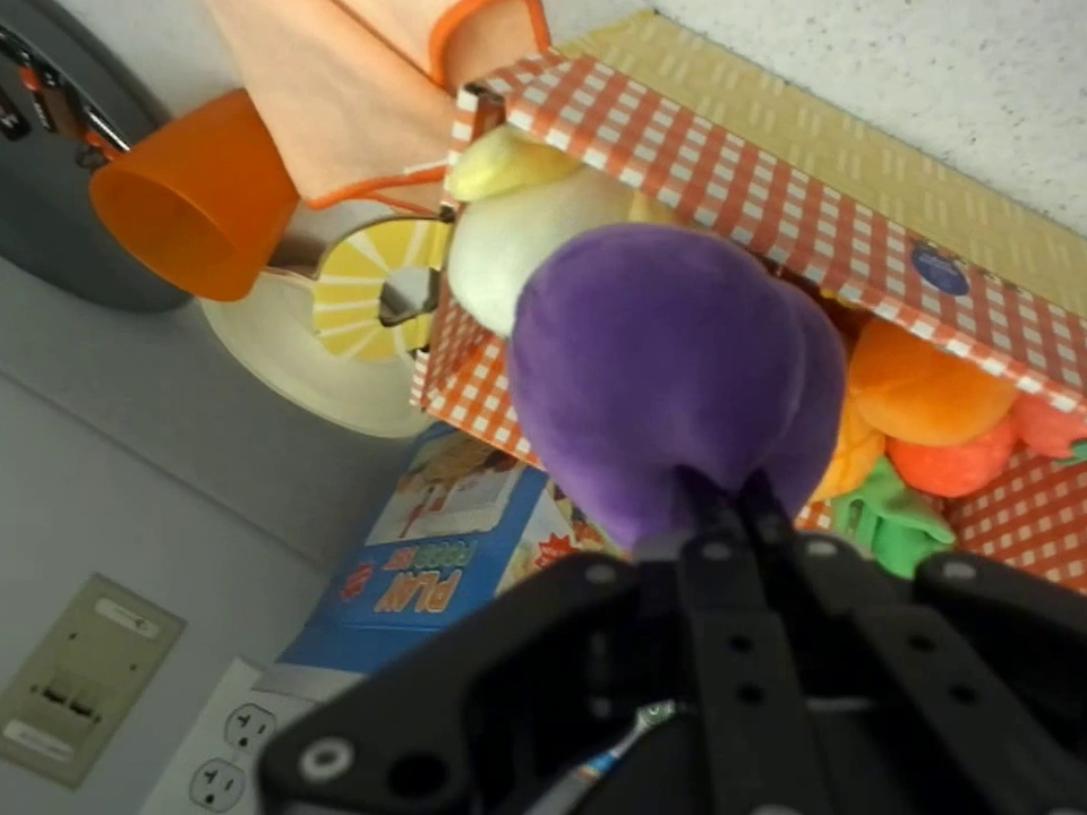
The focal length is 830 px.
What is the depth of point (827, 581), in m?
0.119
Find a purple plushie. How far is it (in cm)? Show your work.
Position in the image: (668, 352)
Edge pixels: (630, 223), (714, 488)
Size in the image = √((714 − 630)² + (488 − 223)²) = 278 px
True size ≈ 5.6 cm
Depth = focal length × true size / size in the image = 830 × 5.6 / 278 = 16.7 cm
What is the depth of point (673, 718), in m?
0.095
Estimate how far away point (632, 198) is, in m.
0.226
